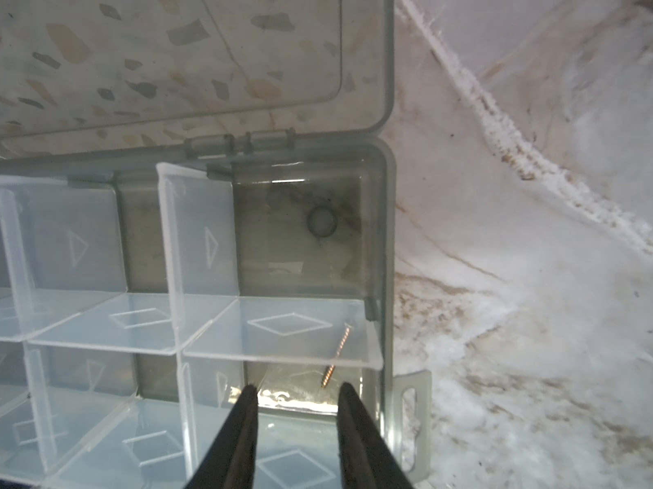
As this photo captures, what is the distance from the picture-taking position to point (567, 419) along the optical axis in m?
0.144

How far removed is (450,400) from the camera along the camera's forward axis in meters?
0.148

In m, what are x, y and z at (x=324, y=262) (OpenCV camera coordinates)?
(-0.002, 0.009, 0.142)

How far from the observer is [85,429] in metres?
0.124

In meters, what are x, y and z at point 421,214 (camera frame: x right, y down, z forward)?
(0.044, -0.013, 0.137)

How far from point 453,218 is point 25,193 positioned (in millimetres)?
185

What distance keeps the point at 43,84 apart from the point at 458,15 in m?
0.224

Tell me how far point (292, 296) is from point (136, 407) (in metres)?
0.116

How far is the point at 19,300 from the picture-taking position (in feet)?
0.322

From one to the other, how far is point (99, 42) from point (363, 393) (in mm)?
230

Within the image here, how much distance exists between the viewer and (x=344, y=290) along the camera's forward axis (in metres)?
0.143

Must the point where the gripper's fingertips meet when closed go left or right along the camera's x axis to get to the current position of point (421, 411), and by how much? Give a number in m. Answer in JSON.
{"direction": "right", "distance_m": 0.046}

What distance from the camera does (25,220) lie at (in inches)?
3.94

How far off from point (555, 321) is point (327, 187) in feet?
0.393

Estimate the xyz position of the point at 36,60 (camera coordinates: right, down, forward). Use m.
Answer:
(-0.171, -0.102, 0.143)

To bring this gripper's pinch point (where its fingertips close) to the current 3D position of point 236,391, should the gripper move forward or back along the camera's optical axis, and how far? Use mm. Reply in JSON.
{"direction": "forward", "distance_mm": 46}

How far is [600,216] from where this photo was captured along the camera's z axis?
0.428 ft

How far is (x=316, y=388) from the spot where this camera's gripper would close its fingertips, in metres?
0.062

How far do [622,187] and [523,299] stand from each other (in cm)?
5.7

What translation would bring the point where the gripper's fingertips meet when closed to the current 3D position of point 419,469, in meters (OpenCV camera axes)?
(0.046, 0.030, 0.015)

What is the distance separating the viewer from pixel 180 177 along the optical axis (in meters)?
0.094

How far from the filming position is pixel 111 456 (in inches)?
4.79
